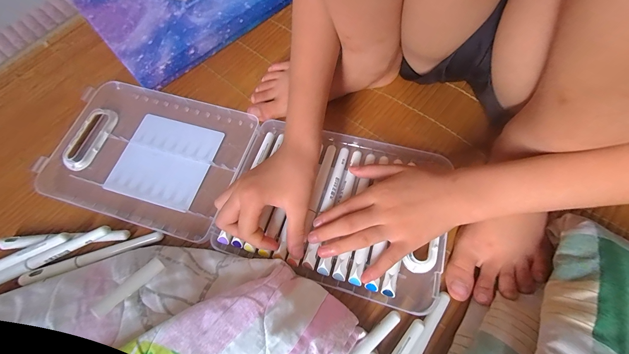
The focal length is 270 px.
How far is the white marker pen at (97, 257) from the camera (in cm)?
27.2
